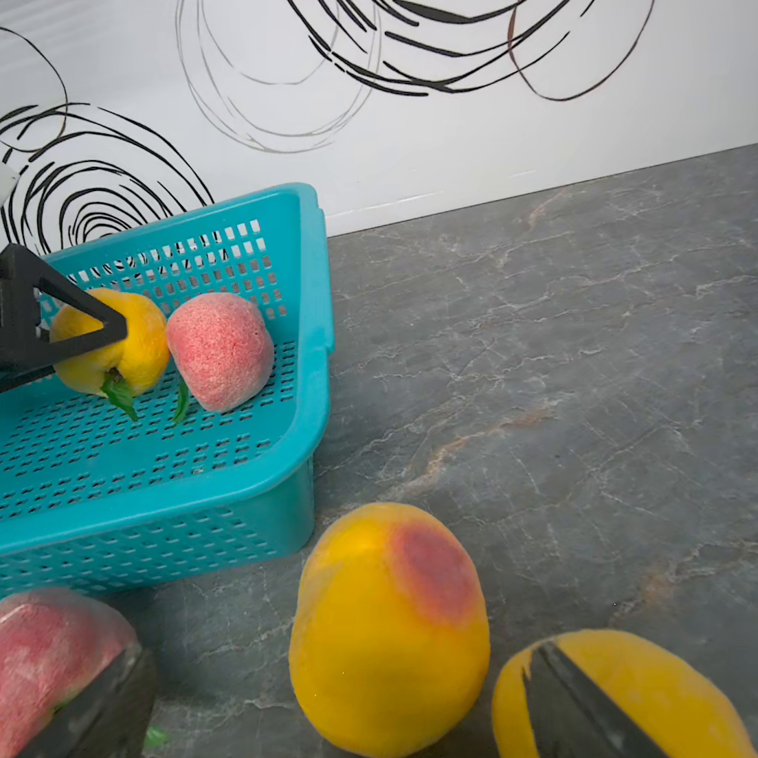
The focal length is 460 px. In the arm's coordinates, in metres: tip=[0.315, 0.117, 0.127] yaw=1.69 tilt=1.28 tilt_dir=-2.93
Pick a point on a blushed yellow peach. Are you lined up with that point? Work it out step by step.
Blushed yellow peach: at (388, 622)
Where the gripper would land if it went straight down: (412, 701)
Offset right in the picture ≈ -0.004 m
Offset up in the picture ≈ 0.018 m
Picture right, in the arm's axes = (cos(yaw), sin(yaw)) = (cos(1.69), sin(1.69)) = (-0.119, 0.993)
Picture up, in the arm's axes = (-sin(yaw), cos(yaw)) = (-0.993, -0.119)
Move = offset right × picture right + offset up × picture up = -0.004 × (-0.119, 0.993) + 0.018 × (-0.993, -0.119) = (-0.017, -0.006) m
New position = tip + move = (0.315, 0.117) + (-0.017, -0.006) = (0.298, 0.111) m
Length of the move = √((-0.017)² + (-0.006)²) = 0.018 m
Lined up (within 0.02 m)? 0.018 < 0.02, so yes
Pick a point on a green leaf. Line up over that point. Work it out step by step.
Green leaf: at (121, 394)
Where the gripper would land if it went straight down: (412, 701)
Offset right in the picture ≈ -0.205 m
Offset up in the picture ≈ 0.193 m
Picture right, in the arm's axes = (cos(yaw), sin(yaw)) = (cos(1.69), sin(1.69)) = (-0.119, 0.993)
Picture up, in the arm's axes = (-sin(yaw), cos(yaw)) = (-0.993, -0.119)
Move = offset right × picture right + offset up × picture up = -0.205 × (-0.119, 0.993) + 0.193 × (-0.993, -0.119) = (-0.167, -0.227) m
New position = tip + move = (0.315, 0.117) + (-0.167, -0.227) = (0.148, -0.110) m
Length of the move = √((-0.167)² + (-0.227)²) = 0.282 m
Lined up before the move (within 0.02 m)? 0.282 ≥ 0.02, so no
